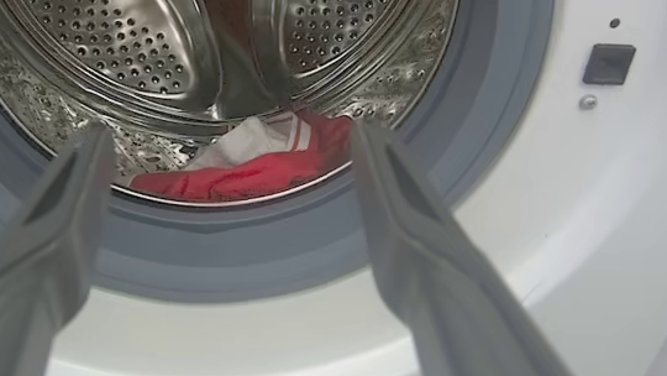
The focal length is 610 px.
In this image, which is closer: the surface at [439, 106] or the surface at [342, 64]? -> the surface at [439, 106]
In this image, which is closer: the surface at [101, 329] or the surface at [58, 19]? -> the surface at [101, 329]
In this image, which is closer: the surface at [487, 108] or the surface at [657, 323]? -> the surface at [487, 108]
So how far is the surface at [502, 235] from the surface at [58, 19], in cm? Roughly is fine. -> 53 centimeters
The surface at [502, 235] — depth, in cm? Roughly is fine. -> 40 centimeters
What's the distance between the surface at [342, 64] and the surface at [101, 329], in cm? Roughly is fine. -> 44 centimeters
